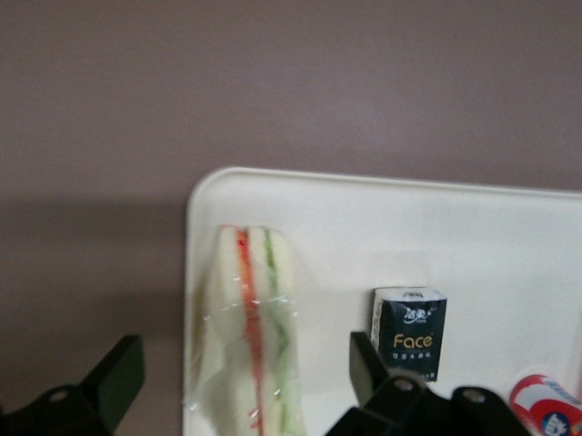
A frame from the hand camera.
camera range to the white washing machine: Not visible
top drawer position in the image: No top drawer in this image
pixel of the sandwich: <250, 337>
